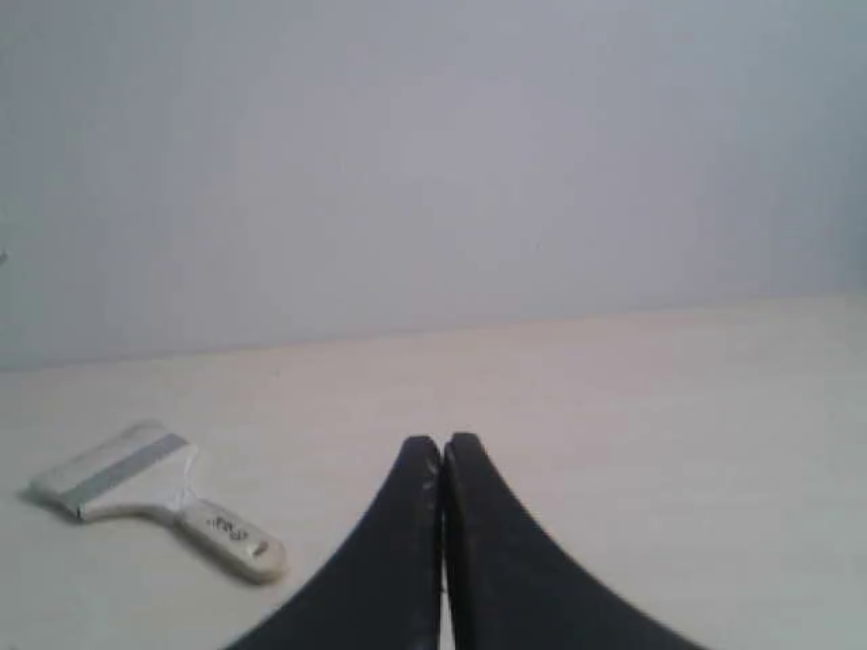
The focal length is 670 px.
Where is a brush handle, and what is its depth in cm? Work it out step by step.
Location: (254, 554)
Endpoints: (221, 560), (244, 520)
Span in the image = sqrt((244 - 221)^2 + (560 - 520)^2) = 46 px
Real span ≈ 3.0 cm
Distance from the camera = focal length * real span / span in the image = 670 * 3.0 / 46 = 43.7 cm
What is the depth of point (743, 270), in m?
0.677
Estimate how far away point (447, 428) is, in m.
0.544
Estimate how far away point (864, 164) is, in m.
0.630
